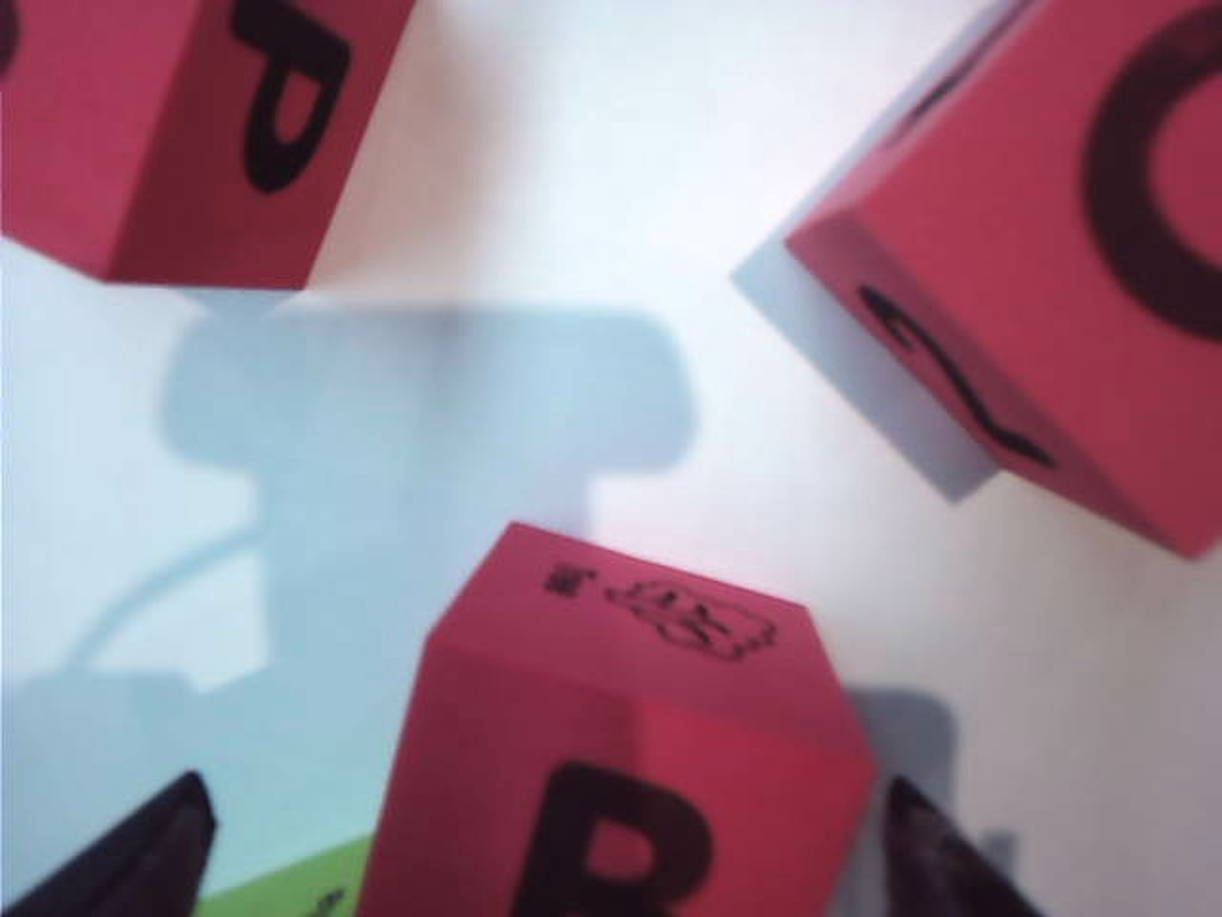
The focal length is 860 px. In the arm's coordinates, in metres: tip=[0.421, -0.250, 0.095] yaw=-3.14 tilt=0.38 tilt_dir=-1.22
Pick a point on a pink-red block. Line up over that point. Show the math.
Pink-red block: pixel (634, 740)
Going straight down, the gripper lands at: (543, 804)
Offset right in the image ≈ 0.010 m
Offset up in the image ≈ 0.008 m
Image right, in the arm's axes = (cos(yaw), sin(yaw)) = (cos(-3.14), sin(-3.14)) = (-1.000, -0.002)
Image up, in the arm's axes = (-sin(yaw), cos(yaw)) = (0.002, -1.000)
Move = offset right * image right + offset up * image up = 0.010 * (-1.000, -0.002) + 0.008 * (0.002, -1.000) = (-0.010, -0.008) m
Goal = tip + move = (0.421, -0.250) + (-0.010, -0.008) = (0.411, -0.258) m
Length of the move = sqrt((-0.010)^2 + (-0.008)^2) = 0.013 m
Already lined up (within 0.02 m)? 0.013 < 0.02, so yes
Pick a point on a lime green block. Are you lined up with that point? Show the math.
Lime green block: pixel (319, 887)
Going straight down, the gripper lands at: (543, 804)
Offset right in the image ≈ -0.045 m
Offset up in the image ≈ -0.040 m
Image right, in the arm's axes = (cos(yaw), sin(yaw)) = (cos(-3.14), sin(-3.14)) = (-1.000, -0.002)
Image up, in the arm's axes = (-sin(yaw), cos(yaw)) = (0.002, -1.000)
Move = offset right * image right + offset up * image up = -0.045 * (-1.000, -0.002) + (-0.040) * (0.002, -1.000) = (0.045, 0.040) m
Goal = tip + move = (0.421, -0.250) + (0.045, 0.040) = (0.466, -0.210) m
Length of the move = sqrt(0.045^2 + 0.040^2) = 0.060 m
Lined up (within 0.02 m)? 0.060 >= 0.02, so no
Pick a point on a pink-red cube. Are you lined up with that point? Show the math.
Pink-red cube: pixel (184, 132)
Going straight down, the gripper lands at: (543, 804)
Offset right in the image ≈ -0.039 m
Offset up in the image ≈ 0.071 m
Image right, in the arm's axes = (cos(yaw), sin(yaw)) = (cos(-3.14), sin(-3.14)) = (-1.000, -0.002)
Image up, in the arm's axes = (-sin(yaw), cos(yaw)) = (0.002, -1.000)
Move = offset right * image right + offset up * image up = -0.039 * (-1.000, -0.002) + 0.071 * (0.002, -1.000) = (0.039, -0.071) m
Goal = tip + move = (0.421, -0.250) + (0.039, -0.071) = (0.460, -0.321) m
Length of the move = sqrt(0.039^2 + (-0.071)^2) = 0.081 m
Lined up (within 0.02 m)? 0.081 >= 0.02, so no
